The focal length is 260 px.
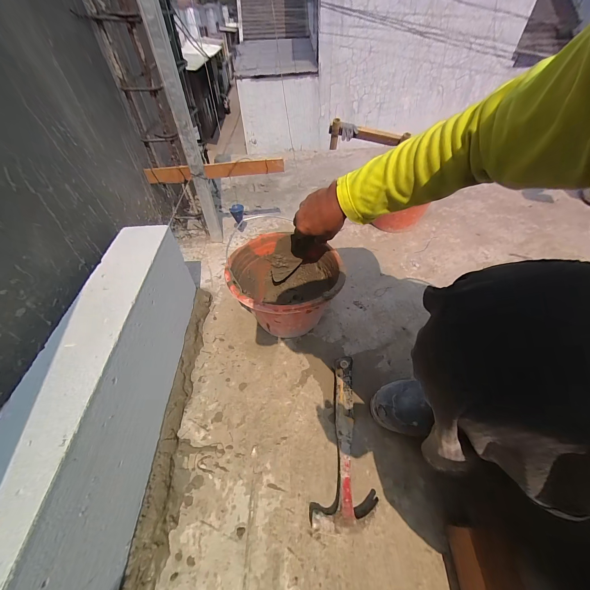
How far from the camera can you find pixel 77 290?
459 mm

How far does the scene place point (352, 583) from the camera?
1.154 feet

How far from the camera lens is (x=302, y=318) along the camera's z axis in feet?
1.817

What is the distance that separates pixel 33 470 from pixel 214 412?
27.6 cm

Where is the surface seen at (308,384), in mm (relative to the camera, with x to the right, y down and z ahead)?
(27, 184, 538)

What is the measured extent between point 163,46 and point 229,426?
0.785 metres

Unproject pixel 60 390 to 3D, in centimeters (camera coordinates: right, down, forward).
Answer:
(-28.2, 11.6, 31.7)

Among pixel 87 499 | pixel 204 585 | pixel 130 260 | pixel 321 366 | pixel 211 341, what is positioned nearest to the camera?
pixel 87 499

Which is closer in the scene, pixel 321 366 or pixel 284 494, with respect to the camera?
pixel 284 494

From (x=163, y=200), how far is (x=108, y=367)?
646 mm

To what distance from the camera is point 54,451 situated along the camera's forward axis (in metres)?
0.270

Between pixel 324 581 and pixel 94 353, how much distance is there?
0.434 metres

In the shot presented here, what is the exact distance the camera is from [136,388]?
41.7cm

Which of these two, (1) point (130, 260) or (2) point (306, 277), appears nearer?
(1) point (130, 260)

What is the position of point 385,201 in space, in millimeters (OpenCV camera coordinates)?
(136, -140, 394)

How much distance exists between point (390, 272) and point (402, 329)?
0.197m

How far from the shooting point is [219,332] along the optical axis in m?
0.638

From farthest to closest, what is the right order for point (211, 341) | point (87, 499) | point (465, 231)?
point (465, 231) > point (211, 341) > point (87, 499)

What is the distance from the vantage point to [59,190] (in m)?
0.443

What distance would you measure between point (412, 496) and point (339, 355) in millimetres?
263

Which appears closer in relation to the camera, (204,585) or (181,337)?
(204,585)

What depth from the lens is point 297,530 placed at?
0.389m

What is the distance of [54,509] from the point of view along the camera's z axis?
0.256 metres
